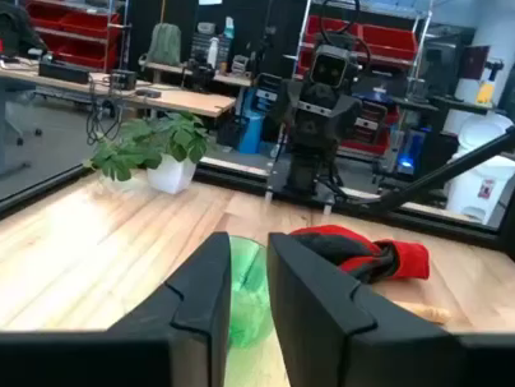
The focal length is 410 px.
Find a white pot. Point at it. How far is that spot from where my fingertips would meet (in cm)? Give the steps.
Where the fingertips would meet: at (250, 254), depth ≈ 11.0 cm
White pot: at (171, 176), depth ≈ 68.0 cm
Forward = object depth - fingertip depth = 68.0 - 11.0 = 57.0 cm
Right of the fingertips ≈ -7.8 cm
Down from the fingertips ≈ -2.8 cm
Total distance = √(forward² + right² + down²) = √(57.0² + (-7.8)² + (-2.8)²) = 57.6 cm
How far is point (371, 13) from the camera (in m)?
4.113
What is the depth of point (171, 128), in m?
0.653
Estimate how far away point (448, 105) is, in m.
3.648
